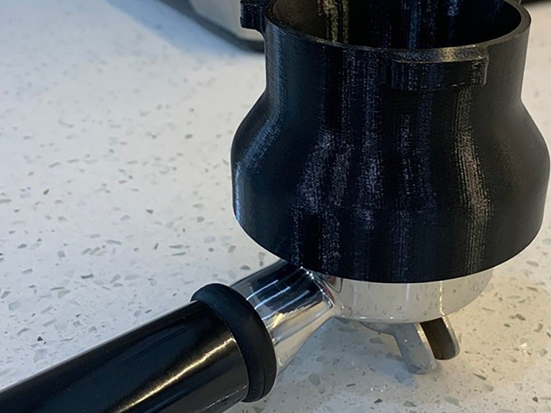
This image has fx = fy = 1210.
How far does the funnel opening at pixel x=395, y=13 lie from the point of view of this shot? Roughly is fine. 0.29 m
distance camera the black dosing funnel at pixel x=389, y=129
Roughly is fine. 0.25 m
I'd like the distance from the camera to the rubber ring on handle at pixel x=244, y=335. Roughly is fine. 0.27 m
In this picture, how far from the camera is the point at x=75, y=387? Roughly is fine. 0.25 m
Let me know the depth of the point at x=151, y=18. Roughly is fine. 0.58 m
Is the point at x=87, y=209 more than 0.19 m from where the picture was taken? yep
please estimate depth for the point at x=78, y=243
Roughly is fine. 0.36 m
